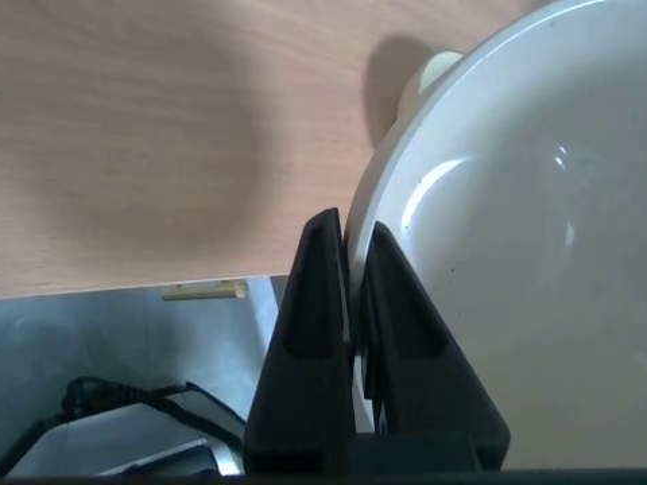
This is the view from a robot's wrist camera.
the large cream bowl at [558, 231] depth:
0.166 metres
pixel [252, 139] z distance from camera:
0.227 metres
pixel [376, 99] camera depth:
0.301 metres
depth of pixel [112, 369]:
0.873 metres
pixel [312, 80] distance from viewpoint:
0.261 metres
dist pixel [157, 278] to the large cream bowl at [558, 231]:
0.162 metres
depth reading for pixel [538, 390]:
0.158 metres
